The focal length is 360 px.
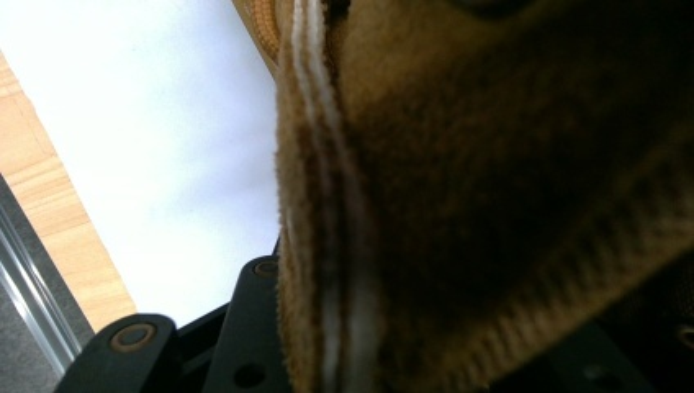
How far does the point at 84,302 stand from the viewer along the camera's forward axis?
21.1 cm

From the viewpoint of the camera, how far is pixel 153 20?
0.516ft

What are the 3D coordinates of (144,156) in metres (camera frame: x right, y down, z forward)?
(-0.099, -0.020, 0.173)

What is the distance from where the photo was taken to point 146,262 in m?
0.188

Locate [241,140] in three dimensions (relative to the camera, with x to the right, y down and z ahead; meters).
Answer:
(-0.051, -0.027, 0.171)

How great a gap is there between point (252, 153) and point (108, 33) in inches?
3.22

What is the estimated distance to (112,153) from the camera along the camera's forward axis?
0.566 ft

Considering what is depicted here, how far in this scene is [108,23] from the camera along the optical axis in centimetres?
15.7

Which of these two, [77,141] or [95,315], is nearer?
[77,141]

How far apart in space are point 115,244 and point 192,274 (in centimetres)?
4.2

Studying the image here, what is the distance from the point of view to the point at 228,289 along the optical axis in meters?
0.192

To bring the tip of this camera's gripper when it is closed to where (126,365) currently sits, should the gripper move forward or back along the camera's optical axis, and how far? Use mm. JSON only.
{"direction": "back", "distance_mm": 56}

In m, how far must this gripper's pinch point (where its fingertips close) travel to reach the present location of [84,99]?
0.153

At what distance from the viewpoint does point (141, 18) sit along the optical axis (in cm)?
15.7

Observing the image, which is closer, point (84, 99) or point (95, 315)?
point (84, 99)

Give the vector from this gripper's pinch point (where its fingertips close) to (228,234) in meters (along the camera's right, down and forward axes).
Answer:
(-0.071, 0.012, 0.069)

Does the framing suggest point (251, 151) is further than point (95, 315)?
No

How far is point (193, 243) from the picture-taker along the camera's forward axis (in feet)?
0.605

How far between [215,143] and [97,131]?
0.186 ft

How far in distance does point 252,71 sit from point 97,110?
7.7 centimetres

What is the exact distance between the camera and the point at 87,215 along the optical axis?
0.649ft

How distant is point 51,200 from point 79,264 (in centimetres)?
3.9

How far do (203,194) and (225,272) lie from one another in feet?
0.144

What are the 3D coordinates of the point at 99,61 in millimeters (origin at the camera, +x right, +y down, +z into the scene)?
(-114, -62, 161)

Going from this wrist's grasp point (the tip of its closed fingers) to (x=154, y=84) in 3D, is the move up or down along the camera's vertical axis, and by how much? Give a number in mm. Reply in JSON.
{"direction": "up", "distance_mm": 60}
